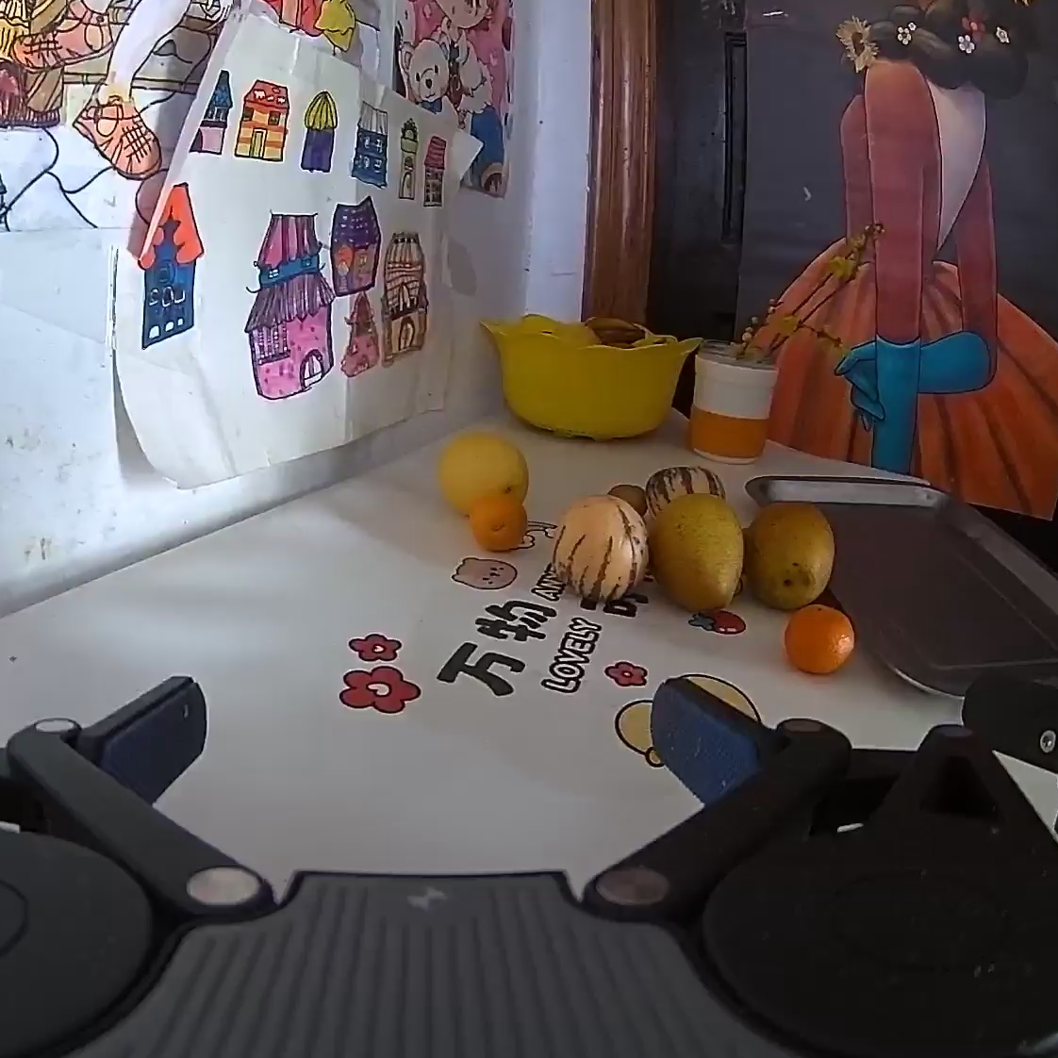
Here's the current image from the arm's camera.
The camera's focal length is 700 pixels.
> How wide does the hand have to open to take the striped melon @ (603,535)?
46 millimeters
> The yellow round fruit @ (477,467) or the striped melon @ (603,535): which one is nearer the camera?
The striped melon
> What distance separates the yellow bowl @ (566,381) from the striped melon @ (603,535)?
303 millimeters
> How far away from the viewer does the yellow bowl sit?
601 millimeters
